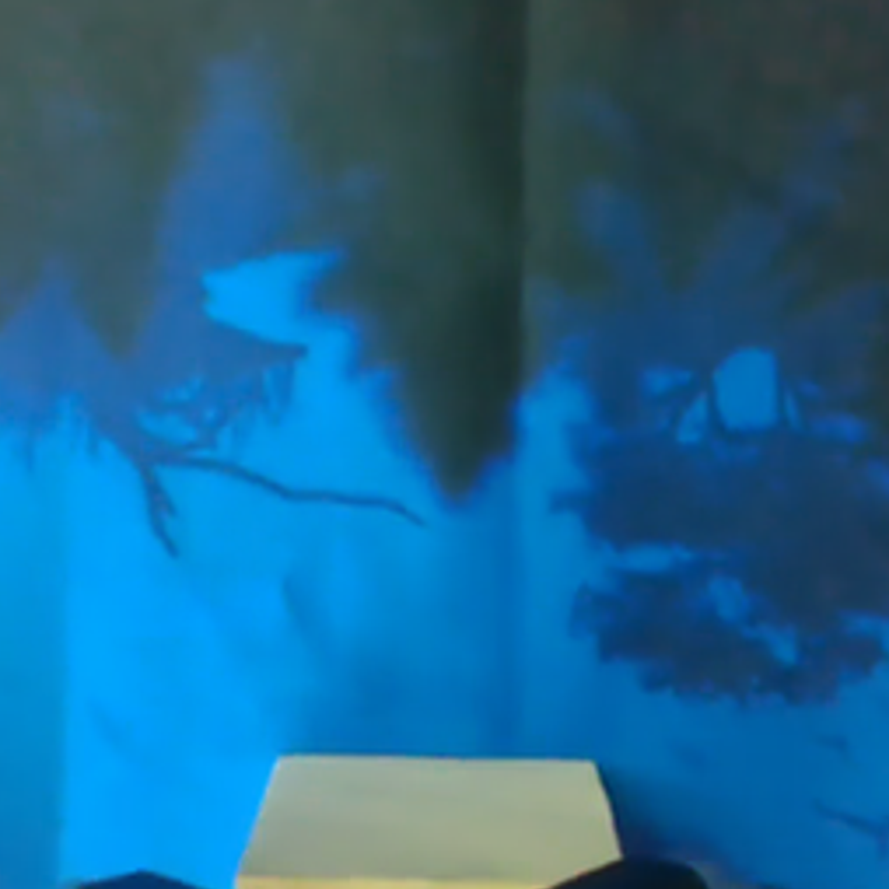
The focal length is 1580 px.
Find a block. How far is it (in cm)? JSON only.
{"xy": [400, 841], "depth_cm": 22.4}
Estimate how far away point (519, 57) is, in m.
0.28
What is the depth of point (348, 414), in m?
0.28
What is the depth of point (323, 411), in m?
0.28
